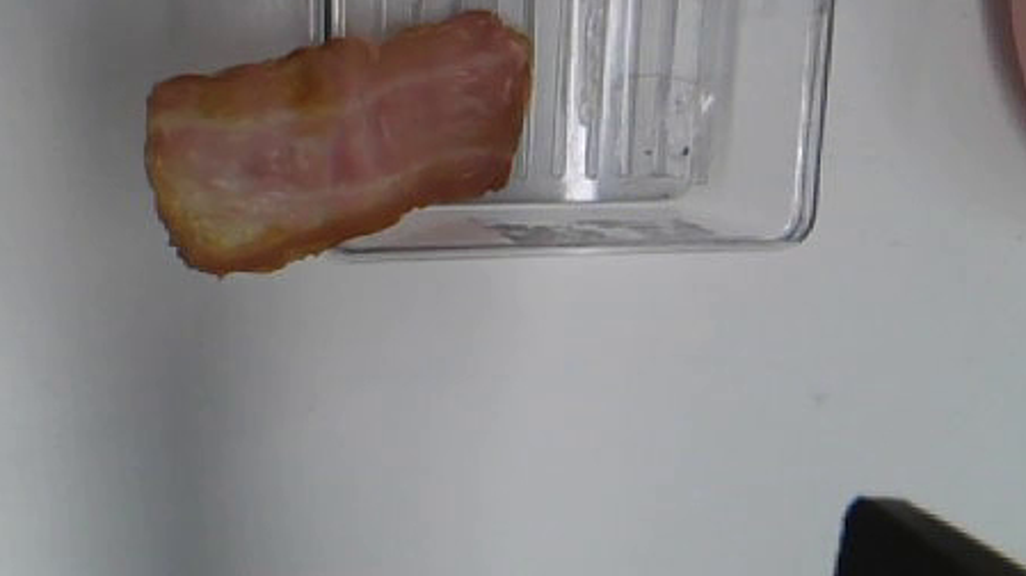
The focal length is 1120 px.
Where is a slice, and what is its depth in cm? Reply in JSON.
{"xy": [286, 156], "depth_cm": 23.8}
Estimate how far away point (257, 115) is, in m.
0.23
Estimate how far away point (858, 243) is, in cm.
36.0
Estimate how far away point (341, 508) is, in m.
0.32
